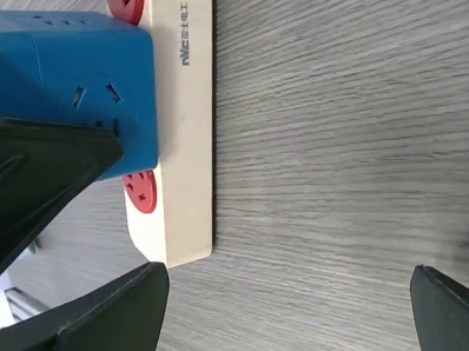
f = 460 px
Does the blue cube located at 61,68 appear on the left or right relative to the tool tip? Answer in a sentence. The side of the gripper that the blue cube located at 61,68 is on is the left.
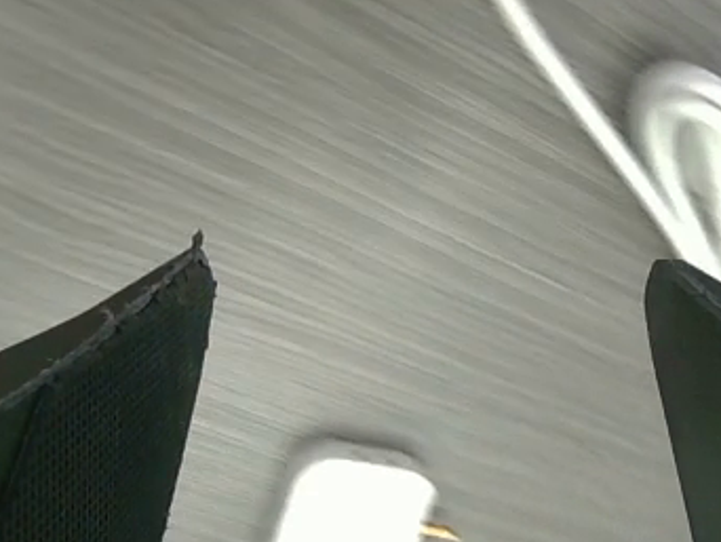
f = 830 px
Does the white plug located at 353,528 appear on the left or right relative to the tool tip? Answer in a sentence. The side of the gripper that the white plug located at 353,528 is on is the left.
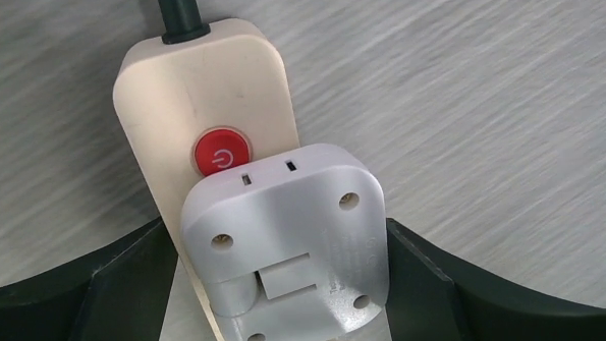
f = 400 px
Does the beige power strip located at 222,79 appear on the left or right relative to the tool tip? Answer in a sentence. The side of the gripper that the beige power strip located at 222,79 is on is the left.
